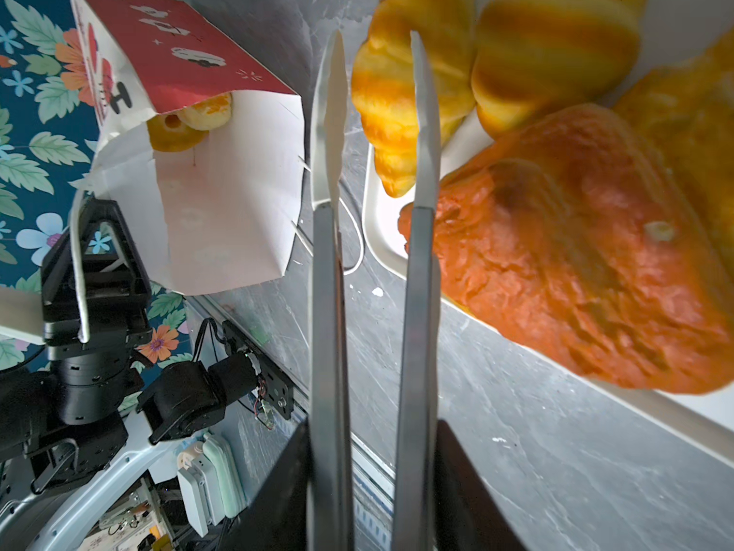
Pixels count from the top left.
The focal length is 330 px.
Input: Cutting the print down the middle and keeping only the left piece, would you still have most of the croissant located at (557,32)?
Output: no
Input: Is a left pan the correct fix for the croissant being off-centre?
Output: no
